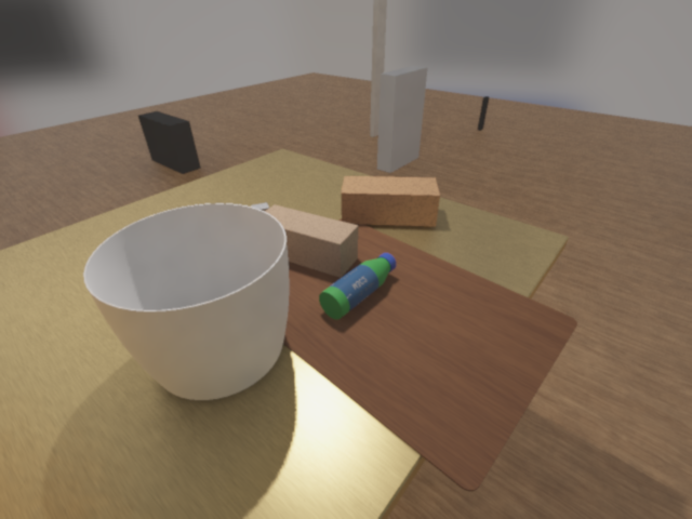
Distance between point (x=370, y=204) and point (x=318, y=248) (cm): 17.2
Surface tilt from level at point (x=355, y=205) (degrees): 90
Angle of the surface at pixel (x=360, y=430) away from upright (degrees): 90
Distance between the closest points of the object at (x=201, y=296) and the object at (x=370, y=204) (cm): 24.8
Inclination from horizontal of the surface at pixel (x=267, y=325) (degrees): 84
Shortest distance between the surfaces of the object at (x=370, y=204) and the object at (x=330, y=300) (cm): 14.1
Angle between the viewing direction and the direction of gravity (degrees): 55
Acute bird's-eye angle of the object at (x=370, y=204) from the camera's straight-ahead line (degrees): 85
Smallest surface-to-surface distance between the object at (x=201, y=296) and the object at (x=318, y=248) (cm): 9.9
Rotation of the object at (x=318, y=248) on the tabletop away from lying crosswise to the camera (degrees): 28
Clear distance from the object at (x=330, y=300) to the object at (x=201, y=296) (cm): 5.2
